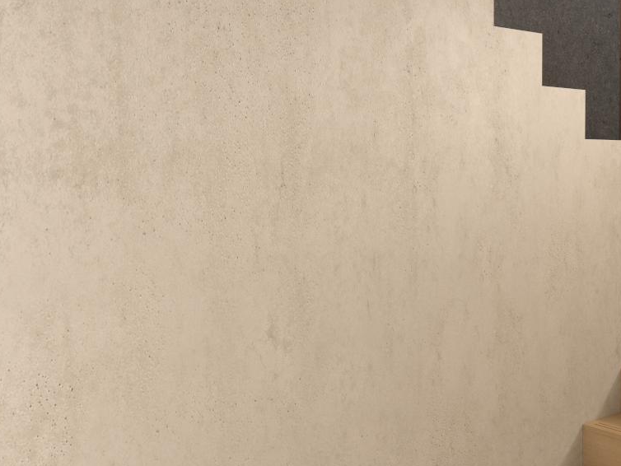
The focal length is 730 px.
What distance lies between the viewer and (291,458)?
6.66ft

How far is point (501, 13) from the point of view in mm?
3655

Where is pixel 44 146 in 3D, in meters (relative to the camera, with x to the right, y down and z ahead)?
(-0.59, -0.19, 1.61)

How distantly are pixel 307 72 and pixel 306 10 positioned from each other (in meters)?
0.17

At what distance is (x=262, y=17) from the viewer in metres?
1.93

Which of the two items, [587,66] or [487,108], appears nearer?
[487,108]

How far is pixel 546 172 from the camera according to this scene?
2635 millimetres

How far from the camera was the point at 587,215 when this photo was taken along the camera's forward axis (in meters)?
2.79

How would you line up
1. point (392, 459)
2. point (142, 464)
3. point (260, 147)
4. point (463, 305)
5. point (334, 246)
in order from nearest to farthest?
point (142, 464) < point (260, 147) < point (334, 246) < point (392, 459) < point (463, 305)

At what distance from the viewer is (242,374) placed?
193cm

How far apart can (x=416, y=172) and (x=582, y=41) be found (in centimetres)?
228

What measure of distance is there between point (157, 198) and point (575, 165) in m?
1.66

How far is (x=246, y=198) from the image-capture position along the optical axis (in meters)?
1.92

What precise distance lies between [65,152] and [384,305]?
3.44 feet

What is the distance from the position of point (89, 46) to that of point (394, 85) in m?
0.93

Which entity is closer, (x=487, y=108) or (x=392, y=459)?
(x=392, y=459)

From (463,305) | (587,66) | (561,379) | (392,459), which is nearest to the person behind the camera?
(392,459)

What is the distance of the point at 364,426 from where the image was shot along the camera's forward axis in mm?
2184

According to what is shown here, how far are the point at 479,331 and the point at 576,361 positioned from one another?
0.56 metres

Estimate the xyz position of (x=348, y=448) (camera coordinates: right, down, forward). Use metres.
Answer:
(0.11, 0.64, 2.15)

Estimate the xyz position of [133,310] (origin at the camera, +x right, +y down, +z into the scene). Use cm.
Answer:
(-43, 19, 174)

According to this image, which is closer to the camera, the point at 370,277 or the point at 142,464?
the point at 142,464

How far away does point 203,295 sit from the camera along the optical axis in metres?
1.85
